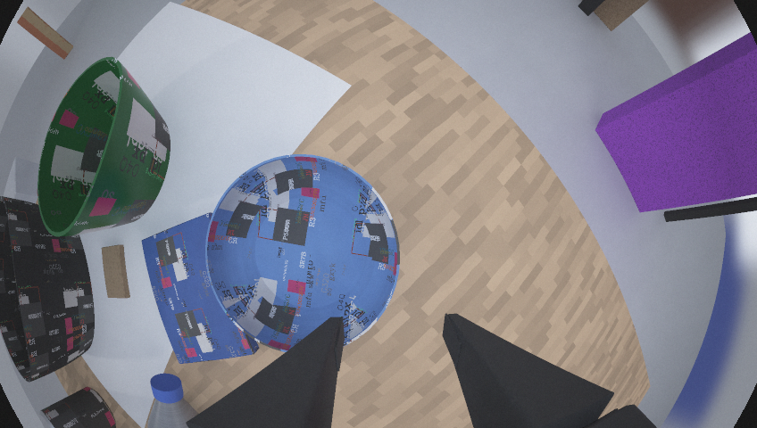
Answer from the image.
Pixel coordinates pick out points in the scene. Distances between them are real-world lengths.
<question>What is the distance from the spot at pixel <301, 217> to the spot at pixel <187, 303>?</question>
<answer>12.1 centimeters</answer>
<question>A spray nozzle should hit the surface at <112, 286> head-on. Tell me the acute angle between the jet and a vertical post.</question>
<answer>0°</answer>
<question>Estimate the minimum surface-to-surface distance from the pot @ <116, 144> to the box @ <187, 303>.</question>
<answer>2.2 centimeters</answer>
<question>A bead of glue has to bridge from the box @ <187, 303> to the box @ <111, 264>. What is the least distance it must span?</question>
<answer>4.5 centimeters</answer>
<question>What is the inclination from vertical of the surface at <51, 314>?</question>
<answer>2°</answer>
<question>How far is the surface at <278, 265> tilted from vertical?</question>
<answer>90°</answer>
